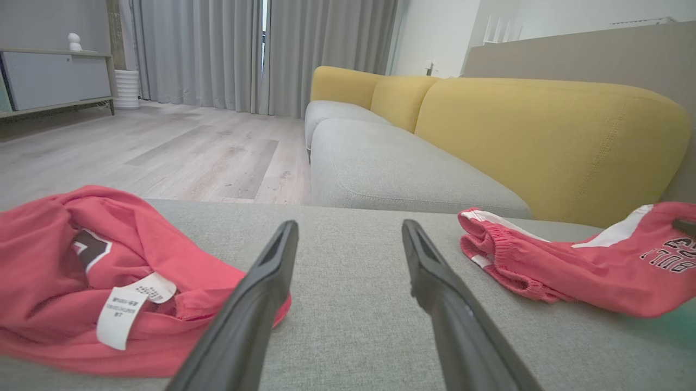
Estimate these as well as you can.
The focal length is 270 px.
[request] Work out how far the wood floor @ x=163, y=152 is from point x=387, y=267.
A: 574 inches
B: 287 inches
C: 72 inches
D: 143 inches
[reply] C: 72 inches
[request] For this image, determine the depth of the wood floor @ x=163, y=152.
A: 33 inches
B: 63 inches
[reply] B: 63 inches
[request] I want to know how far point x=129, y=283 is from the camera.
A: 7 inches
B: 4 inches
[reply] A: 7 inches
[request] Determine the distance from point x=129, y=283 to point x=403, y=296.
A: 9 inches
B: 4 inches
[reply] A: 9 inches
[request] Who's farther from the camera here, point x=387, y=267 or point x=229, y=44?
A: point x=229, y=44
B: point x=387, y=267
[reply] A: point x=229, y=44
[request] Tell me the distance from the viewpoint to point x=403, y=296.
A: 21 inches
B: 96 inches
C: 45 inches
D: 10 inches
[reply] D: 10 inches
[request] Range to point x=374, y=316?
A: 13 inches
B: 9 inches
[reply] B: 9 inches
